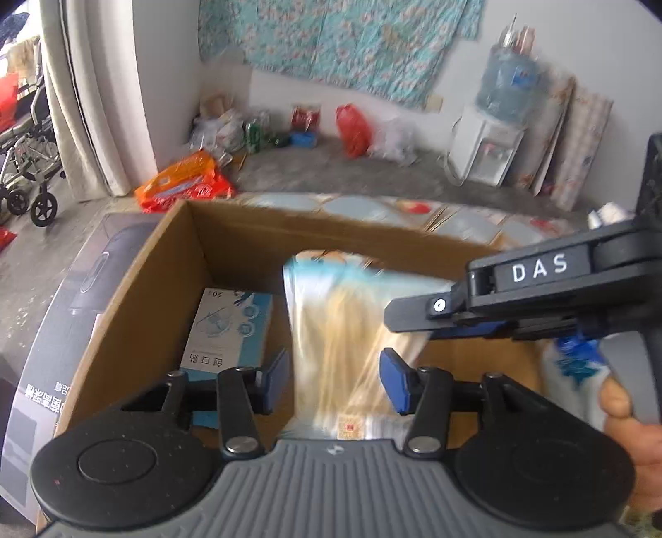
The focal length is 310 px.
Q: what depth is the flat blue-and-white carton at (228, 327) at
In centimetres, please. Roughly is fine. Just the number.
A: 27
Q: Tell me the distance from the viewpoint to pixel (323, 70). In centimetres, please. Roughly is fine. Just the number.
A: 133
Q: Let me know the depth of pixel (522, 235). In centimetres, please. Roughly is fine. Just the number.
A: 46
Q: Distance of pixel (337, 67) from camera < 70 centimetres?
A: no
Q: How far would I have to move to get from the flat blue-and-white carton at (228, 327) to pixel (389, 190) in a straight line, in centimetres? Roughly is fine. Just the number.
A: 121
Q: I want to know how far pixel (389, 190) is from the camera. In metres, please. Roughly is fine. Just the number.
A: 1.33
